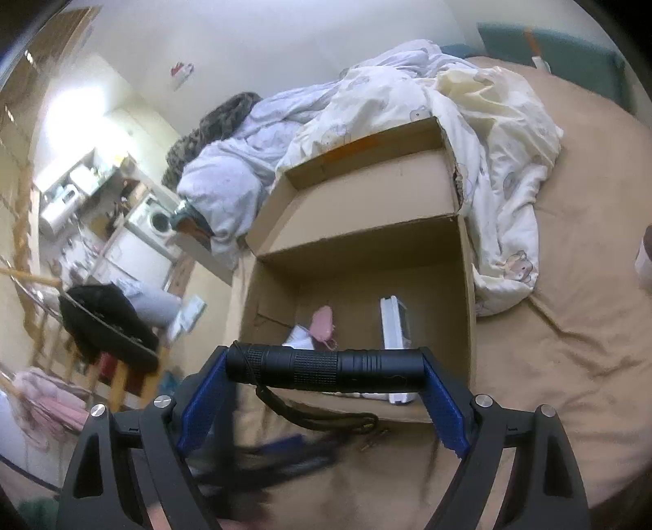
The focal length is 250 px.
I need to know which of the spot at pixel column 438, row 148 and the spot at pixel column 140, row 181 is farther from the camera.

My answer is the spot at pixel column 140, row 181.

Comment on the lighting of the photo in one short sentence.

The room is brightly lit, with a strong glare at the upper left.

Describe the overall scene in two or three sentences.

A gripper with black and blue jaws holds a black flashlight above an open box containing a few small items. The box rests on a bed with a tan sheet and rumpled white and pale bedding. To the left is a cluttered area with a wooden chair draped with clothes and a washing machine in the background.

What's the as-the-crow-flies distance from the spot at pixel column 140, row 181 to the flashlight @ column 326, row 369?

Estimated: 11.5ft.

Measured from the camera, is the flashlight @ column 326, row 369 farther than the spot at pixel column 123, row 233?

No.

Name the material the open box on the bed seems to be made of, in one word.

Cardboard

